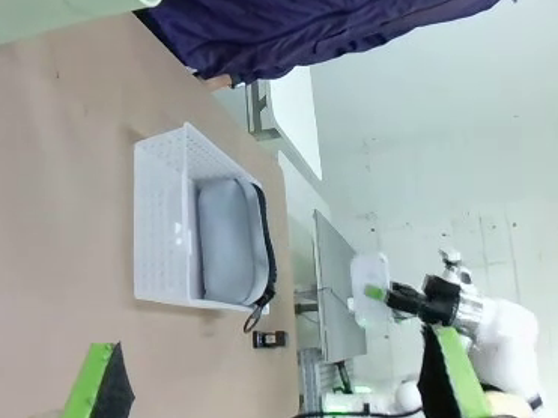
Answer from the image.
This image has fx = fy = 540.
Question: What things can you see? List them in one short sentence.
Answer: I can see a white basket, a grey zippered case, a small dark object, a brown tabletop, dark blue clothing, a white robot arm and green-padded gripper fingers.

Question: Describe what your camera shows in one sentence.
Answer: A white plastic basket holding a grey zippered case sits on a brown tabletop, with a small dark object beside it, someone in dark blue clothing close by, and a white robot arm in the background.

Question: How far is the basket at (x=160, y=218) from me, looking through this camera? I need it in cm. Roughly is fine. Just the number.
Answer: 61

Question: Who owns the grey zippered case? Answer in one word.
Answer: Unknown

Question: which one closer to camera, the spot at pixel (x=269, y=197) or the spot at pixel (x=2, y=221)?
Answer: spot at pixel (x=2, y=221)

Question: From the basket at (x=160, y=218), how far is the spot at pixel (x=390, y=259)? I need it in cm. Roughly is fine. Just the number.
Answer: 316

